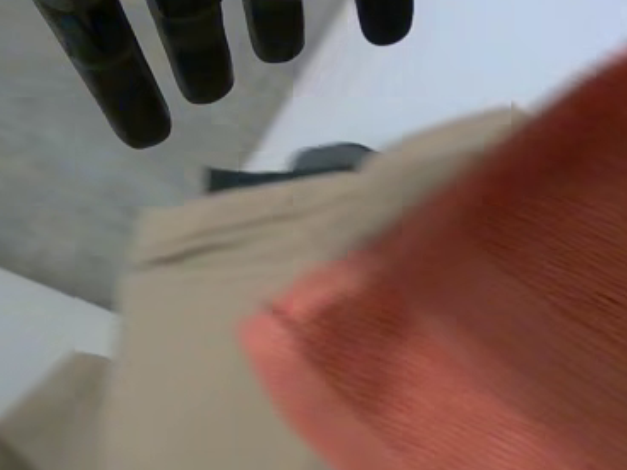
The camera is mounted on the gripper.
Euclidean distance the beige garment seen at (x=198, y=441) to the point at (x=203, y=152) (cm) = 51.0
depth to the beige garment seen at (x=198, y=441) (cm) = 25.3
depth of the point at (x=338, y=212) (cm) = 28.2
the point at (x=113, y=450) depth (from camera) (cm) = 28.2
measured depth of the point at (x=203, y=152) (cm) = 73.1
